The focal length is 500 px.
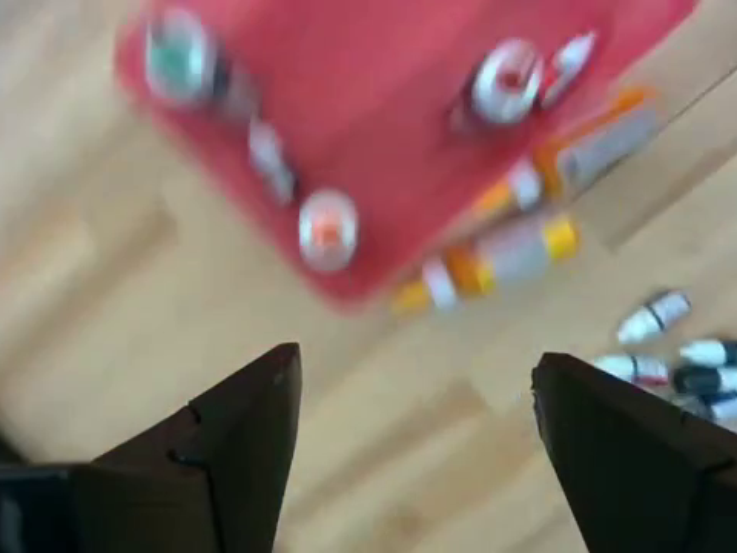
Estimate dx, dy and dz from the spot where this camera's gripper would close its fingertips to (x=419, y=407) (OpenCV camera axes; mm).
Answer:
(24, 71, 236)

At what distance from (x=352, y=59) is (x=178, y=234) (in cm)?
15.8

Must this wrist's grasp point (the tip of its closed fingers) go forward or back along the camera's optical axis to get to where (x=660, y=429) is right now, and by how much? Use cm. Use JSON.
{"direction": "back", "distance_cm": 3.9}

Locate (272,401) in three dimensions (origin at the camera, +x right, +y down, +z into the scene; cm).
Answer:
(-1.6, 2.1, 8.3)

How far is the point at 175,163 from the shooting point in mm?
322

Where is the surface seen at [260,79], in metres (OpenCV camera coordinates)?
(-0.067, -0.123, 0.311)

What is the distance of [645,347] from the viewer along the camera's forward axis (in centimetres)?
33.5

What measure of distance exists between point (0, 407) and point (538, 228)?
385 millimetres

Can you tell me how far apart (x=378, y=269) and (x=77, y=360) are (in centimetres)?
21.8

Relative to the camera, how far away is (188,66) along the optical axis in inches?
8.92

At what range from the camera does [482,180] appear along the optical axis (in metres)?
0.319

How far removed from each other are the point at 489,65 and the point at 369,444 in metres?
0.256

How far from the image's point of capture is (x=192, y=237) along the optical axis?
1.080 ft

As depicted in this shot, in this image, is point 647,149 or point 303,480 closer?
point 647,149

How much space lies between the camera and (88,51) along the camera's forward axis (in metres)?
0.311

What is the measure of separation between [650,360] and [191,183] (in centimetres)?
32.3

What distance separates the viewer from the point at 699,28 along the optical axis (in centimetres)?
30.2

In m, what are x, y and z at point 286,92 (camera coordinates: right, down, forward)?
(-0.051, -0.115, 0.313)

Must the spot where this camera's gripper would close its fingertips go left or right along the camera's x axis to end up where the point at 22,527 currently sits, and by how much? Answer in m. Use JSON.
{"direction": "left", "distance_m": 0.037}

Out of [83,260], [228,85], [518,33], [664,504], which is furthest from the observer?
[83,260]

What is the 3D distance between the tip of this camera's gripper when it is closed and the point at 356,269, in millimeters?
223

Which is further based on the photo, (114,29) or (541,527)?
(541,527)

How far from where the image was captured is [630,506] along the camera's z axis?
0.074 m

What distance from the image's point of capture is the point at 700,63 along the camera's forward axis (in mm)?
305

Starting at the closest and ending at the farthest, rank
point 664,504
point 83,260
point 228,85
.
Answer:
point 664,504
point 228,85
point 83,260

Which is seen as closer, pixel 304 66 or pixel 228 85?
pixel 228 85

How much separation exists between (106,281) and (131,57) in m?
0.145
